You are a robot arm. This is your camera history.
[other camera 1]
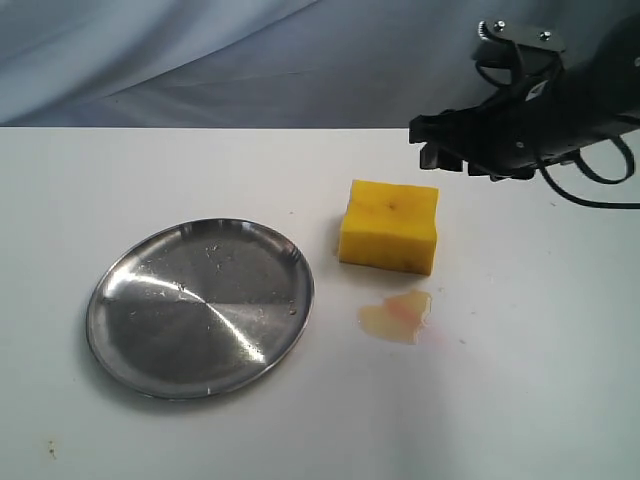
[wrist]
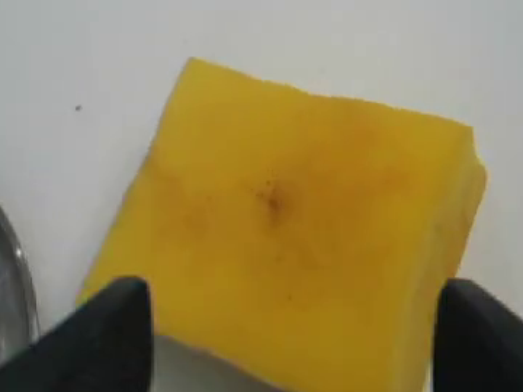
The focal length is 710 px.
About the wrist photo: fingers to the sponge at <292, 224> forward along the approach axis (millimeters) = 122
